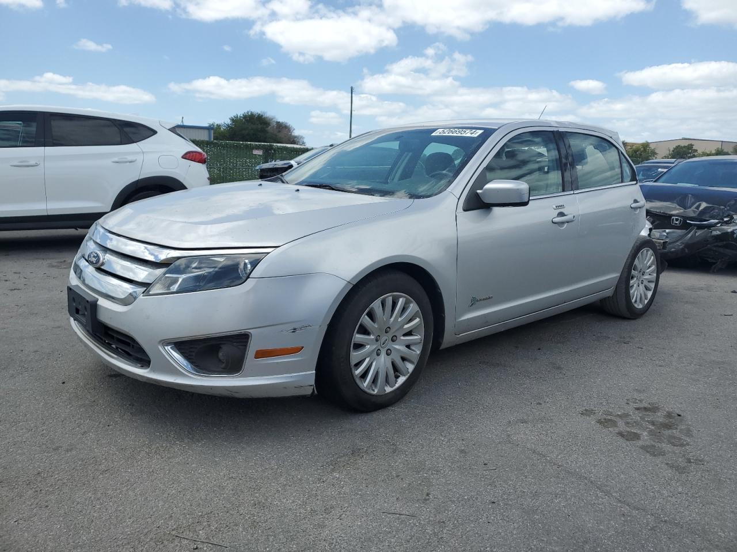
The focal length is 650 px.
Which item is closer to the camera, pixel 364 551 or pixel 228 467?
pixel 364 551

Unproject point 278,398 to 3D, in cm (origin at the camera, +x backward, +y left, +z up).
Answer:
(-349, 49, -66)

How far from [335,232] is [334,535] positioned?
1.38 meters

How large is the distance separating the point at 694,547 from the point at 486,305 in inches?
71.9

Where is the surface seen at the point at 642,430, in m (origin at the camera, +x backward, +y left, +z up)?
(-3.25, -1.38, -0.78)

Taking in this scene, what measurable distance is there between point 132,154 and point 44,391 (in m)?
4.75

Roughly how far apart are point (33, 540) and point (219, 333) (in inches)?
40.1

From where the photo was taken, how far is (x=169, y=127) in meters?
8.15

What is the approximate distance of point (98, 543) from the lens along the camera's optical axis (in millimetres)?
2199

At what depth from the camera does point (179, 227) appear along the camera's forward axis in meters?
3.05

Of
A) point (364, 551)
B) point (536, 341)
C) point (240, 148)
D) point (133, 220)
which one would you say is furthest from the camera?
point (240, 148)

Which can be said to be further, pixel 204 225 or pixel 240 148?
pixel 240 148

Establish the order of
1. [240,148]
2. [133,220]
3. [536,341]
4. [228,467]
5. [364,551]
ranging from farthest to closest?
1. [240,148]
2. [536,341]
3. [133,220]
4. [228,467]
5. [364,551]

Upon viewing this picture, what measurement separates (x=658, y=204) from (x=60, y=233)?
814cm

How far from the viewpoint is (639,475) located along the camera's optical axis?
2789mm

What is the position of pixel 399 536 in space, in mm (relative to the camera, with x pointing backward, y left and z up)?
(-2303, -110, -926)

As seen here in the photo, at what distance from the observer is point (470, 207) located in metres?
3.74

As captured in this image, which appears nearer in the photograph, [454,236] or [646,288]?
[454,236]

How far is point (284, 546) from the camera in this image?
2.23m

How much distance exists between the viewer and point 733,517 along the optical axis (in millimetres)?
2488

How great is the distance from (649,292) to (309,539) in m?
4.25

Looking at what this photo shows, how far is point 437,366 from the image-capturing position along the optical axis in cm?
412

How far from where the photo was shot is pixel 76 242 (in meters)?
8.48
